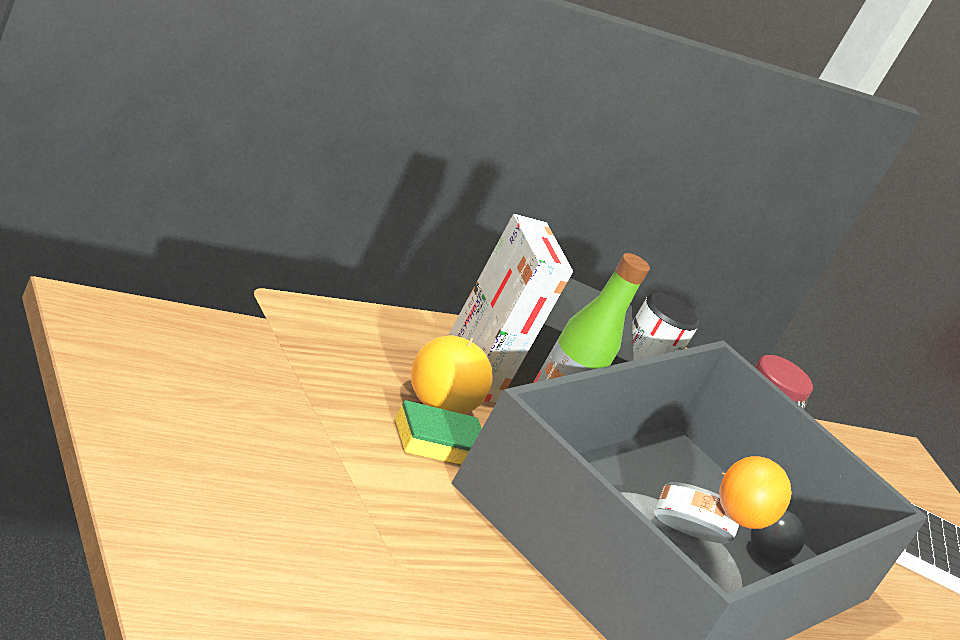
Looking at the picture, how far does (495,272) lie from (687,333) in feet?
0.81

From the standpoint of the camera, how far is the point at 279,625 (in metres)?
1.54

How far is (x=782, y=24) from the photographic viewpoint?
6077 mm

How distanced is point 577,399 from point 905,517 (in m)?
0.38

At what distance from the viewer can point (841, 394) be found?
3924 mm

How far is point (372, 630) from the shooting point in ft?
5.20

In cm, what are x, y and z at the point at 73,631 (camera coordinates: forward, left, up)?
(232.7, 50.8, -38.9)

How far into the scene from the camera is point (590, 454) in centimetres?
198.6

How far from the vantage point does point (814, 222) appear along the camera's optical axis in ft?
8.40

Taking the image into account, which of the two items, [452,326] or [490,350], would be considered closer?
[490,350]

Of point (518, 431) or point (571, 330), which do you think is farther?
point (571, 330)

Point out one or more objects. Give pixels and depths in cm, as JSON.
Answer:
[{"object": "can", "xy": [695, 512], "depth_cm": 184.1}, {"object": "sponge", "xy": [436, 432], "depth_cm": 184.1}]

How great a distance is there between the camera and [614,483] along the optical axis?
1959 mm

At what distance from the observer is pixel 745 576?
192.3 centimetres

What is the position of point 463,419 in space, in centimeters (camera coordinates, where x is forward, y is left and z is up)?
(188.4, 1.7, -10.1)

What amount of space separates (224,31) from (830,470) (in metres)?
0.82

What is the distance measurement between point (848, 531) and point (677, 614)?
15.43 inches

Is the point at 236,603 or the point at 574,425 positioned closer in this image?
the point at 236,603
